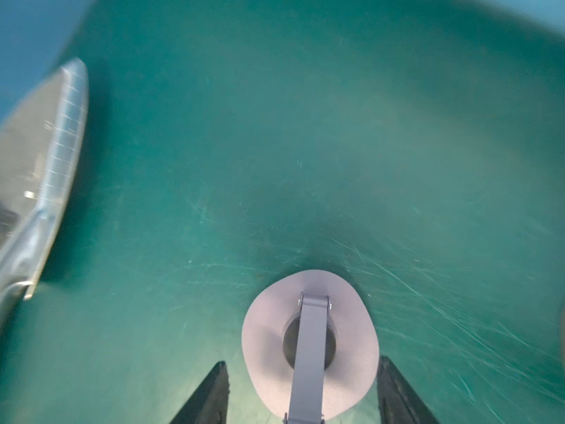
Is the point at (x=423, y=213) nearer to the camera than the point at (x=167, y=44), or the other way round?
the point at (x=423, y=213)
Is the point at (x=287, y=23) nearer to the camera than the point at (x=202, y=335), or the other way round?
the point at (x=202, y=335)
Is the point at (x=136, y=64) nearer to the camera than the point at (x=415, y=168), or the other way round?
the point at (x=415, y=168)
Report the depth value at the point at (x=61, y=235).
approximately 186 mm
